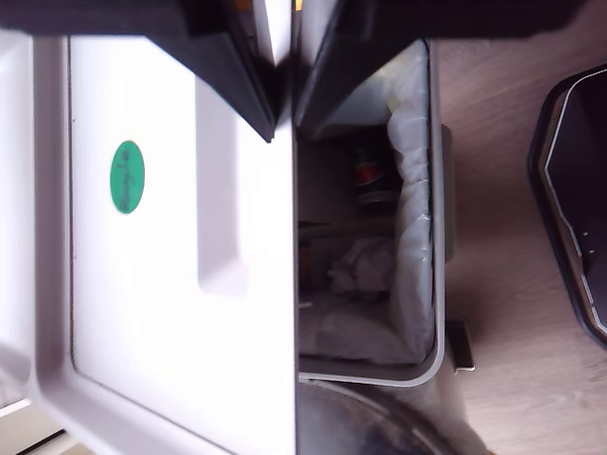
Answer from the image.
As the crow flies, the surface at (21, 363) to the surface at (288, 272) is 19.7 cm.
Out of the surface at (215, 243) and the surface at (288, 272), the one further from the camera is the surface at (215, 243).
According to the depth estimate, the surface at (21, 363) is 23.8 cm from the camera.
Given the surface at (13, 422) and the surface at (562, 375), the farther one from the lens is the surface at (562, 375).
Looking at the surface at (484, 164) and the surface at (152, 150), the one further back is the surface at (484, 164).
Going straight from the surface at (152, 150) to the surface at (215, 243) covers 5.6 cm.
